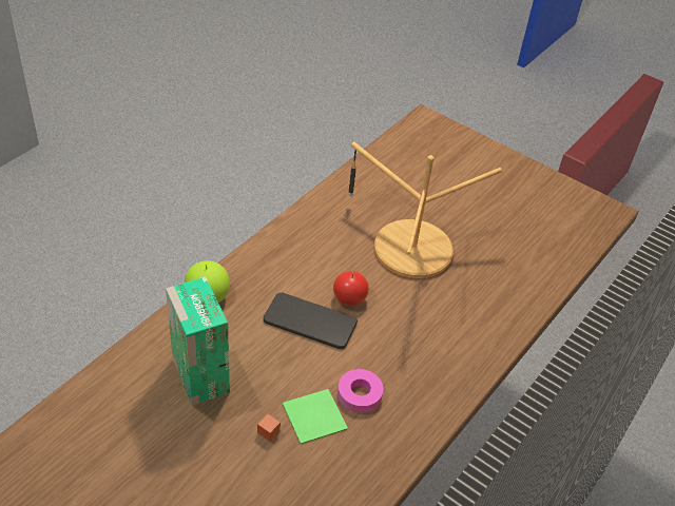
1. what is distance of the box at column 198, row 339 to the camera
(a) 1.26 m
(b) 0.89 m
(a)
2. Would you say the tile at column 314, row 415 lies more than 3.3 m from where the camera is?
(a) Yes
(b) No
(b)
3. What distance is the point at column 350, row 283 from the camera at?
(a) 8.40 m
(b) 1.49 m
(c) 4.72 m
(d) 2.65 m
(b)
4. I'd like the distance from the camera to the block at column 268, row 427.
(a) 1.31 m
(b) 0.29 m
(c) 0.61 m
(a)
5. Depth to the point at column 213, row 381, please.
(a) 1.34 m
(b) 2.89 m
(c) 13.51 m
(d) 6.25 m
(a)
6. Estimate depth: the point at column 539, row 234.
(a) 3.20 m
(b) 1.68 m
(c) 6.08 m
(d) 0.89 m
(b)
